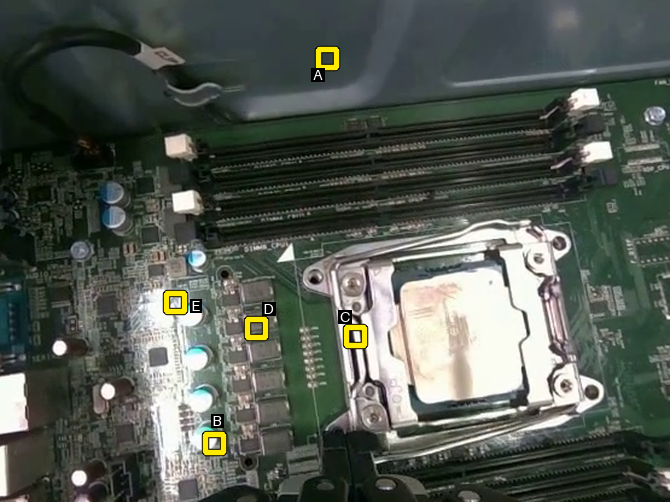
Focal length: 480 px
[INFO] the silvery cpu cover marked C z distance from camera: 16.8 centimetres
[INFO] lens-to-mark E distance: 16.8 centimetres
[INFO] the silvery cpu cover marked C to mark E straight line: 6.5 centimetres
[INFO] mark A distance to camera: 16.1 centimetres
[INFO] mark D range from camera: 16.3 centimetres
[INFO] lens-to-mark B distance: 15.4 centimetres
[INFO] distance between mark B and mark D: 4.0 centimetres
